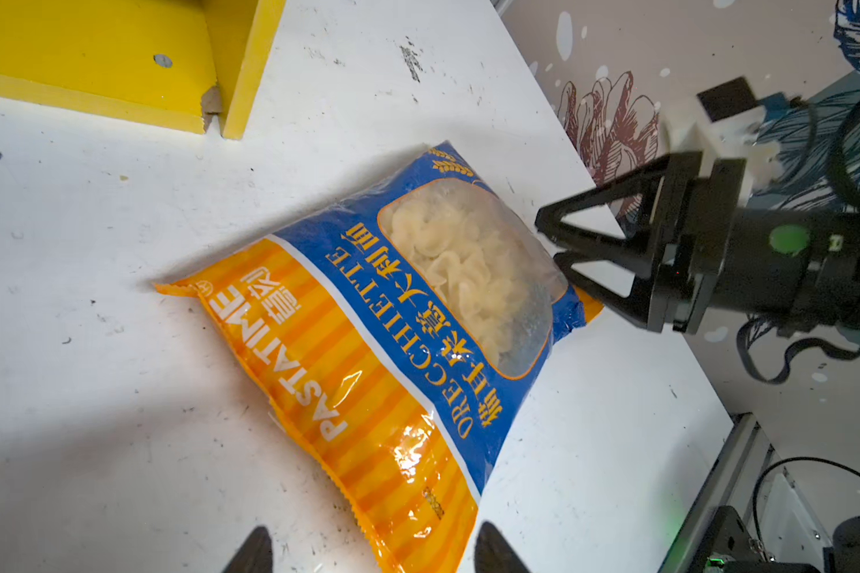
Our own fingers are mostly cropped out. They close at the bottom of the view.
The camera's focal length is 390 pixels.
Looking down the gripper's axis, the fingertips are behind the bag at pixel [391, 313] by 11 cm.
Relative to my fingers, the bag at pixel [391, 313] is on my right.
